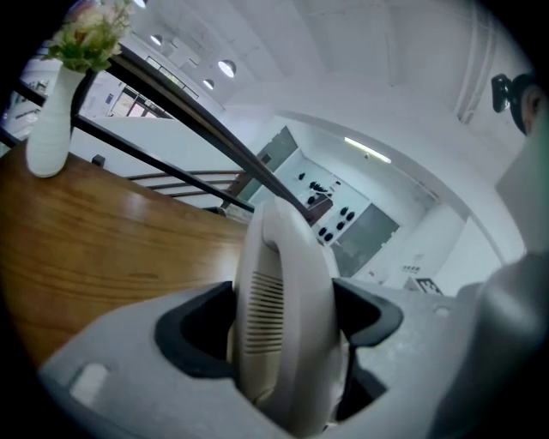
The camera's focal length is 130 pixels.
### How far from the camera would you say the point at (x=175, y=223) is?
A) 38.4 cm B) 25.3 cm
A

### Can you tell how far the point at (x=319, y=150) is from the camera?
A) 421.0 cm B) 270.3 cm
A

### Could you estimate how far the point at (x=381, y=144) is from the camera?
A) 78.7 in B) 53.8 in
B

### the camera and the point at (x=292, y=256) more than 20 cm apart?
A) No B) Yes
A

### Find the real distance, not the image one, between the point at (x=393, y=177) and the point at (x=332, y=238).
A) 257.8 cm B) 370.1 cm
A

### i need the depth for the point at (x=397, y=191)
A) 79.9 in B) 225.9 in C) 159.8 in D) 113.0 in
D

